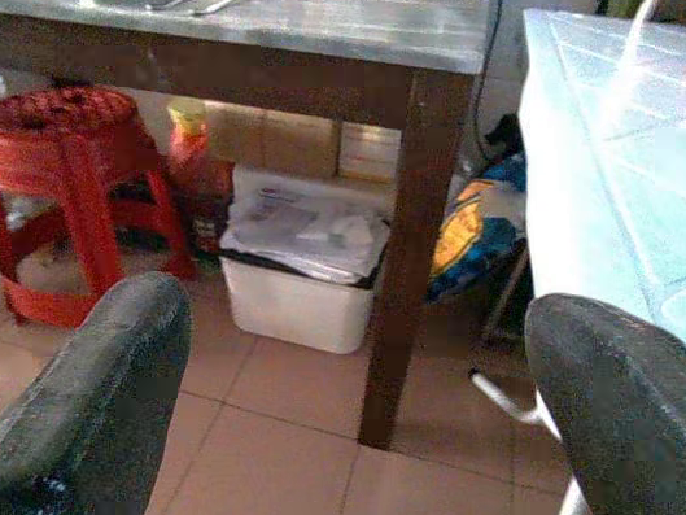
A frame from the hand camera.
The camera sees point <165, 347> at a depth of 83 millimetres.
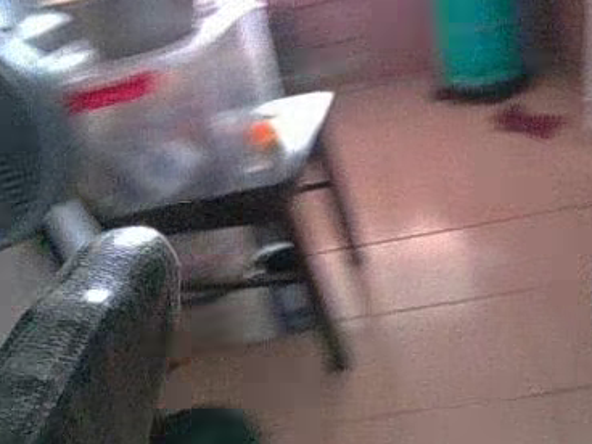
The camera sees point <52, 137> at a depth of 768 millimetres.
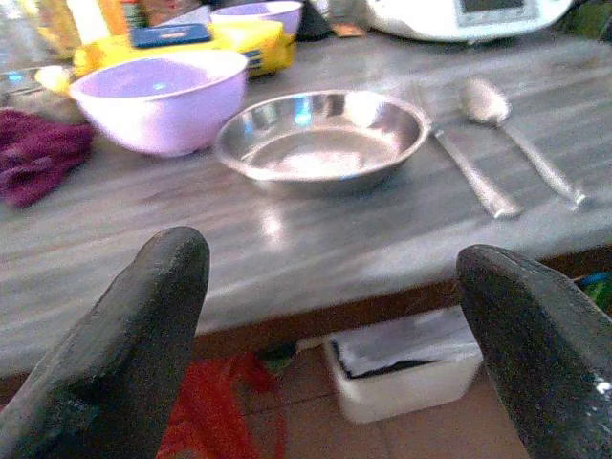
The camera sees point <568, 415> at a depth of 61 millimetres.
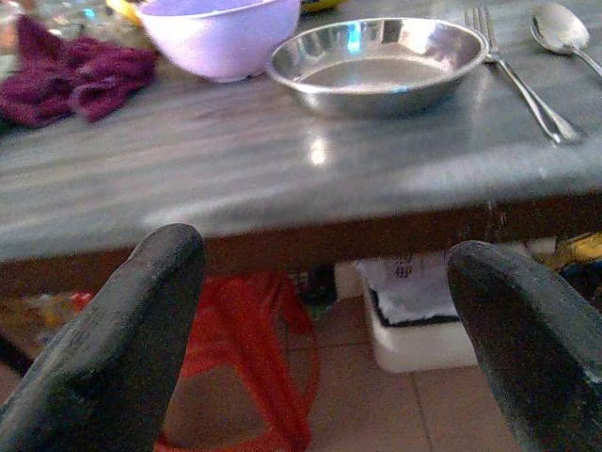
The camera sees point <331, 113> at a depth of 260 millimetres.
